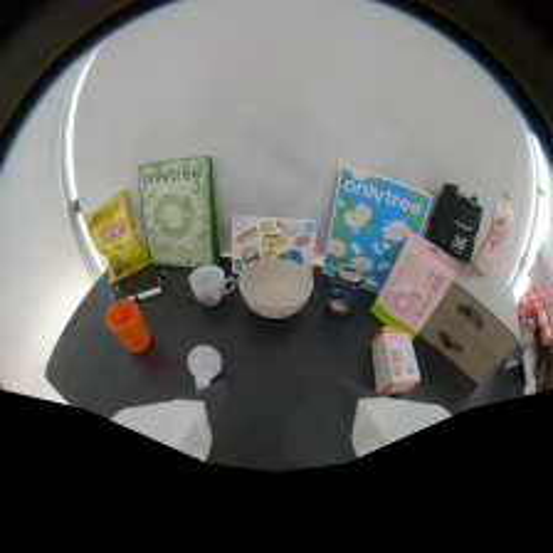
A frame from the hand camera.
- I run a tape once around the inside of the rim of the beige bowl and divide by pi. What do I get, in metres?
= 0.140
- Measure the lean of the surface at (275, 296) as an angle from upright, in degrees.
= 84
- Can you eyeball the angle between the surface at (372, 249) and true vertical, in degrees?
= 1
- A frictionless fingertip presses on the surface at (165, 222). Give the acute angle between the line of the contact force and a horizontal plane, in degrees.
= 7
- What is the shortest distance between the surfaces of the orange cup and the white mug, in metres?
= 0.114
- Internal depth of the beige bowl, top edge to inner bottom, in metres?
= 0.065
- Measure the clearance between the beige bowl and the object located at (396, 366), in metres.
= 0.146
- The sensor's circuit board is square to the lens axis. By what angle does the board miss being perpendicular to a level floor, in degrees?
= 39
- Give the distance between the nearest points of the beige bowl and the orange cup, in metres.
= 0.189
